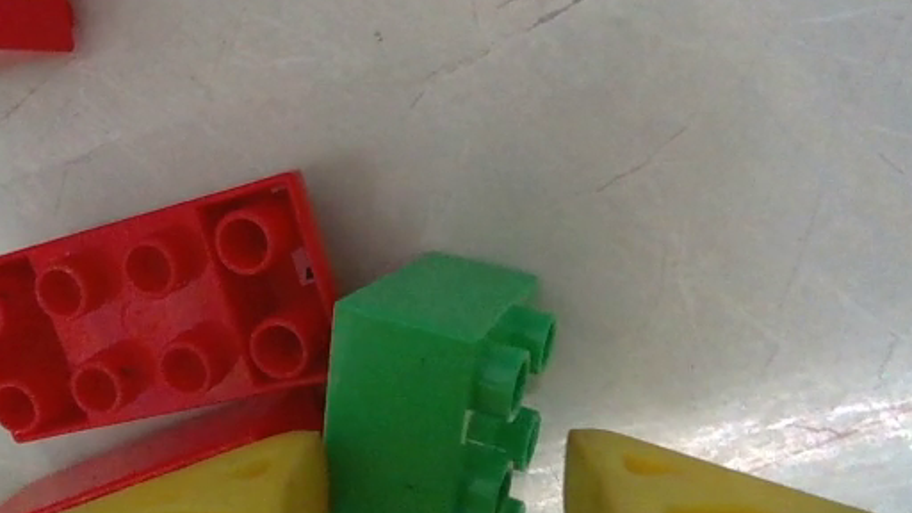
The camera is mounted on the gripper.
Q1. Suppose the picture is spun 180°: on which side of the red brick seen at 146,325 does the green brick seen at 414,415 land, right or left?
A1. Left

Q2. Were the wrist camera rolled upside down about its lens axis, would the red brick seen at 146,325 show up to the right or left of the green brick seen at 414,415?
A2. Right

